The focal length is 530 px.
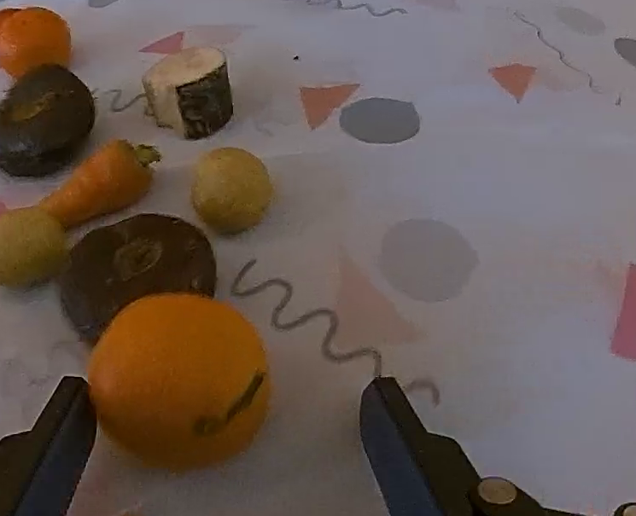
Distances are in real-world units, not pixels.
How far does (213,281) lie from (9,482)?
0.259 ft

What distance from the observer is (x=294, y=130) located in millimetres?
191

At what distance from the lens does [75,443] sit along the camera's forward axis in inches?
3.63

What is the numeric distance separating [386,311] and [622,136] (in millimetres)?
132

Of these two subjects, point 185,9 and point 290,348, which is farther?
point 185,9

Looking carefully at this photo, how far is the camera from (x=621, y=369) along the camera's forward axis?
0.129 metres

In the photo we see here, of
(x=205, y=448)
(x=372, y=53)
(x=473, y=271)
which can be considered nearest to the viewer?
(x=205, y=448)

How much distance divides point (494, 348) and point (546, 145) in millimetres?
90

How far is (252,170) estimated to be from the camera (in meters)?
0.154

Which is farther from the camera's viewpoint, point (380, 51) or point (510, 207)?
point (380, 51)

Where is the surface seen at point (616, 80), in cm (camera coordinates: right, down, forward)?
(14.5, -8.0, 21.0)

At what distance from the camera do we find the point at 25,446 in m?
0.078

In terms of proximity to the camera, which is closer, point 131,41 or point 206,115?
point 206,115

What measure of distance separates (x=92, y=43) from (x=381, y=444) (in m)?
0.243

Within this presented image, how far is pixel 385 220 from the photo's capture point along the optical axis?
0.164m

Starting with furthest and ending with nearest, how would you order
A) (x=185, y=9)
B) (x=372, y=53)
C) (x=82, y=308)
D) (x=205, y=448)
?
1. (x=185, y=9)
2. (x=372, y=53)
3. (x=82, y=308)
4. (x=205, y=448)

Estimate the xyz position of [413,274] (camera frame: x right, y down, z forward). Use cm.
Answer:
(2.8, 0.5, 15.2)

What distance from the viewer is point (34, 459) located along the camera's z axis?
0.075 meters

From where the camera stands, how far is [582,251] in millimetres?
155

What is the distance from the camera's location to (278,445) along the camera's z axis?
12.1 cm

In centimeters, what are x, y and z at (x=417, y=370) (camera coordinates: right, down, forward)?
(2.7, 2.9, 13.3)

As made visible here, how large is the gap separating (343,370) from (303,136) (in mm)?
92

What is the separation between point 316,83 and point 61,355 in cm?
14.4
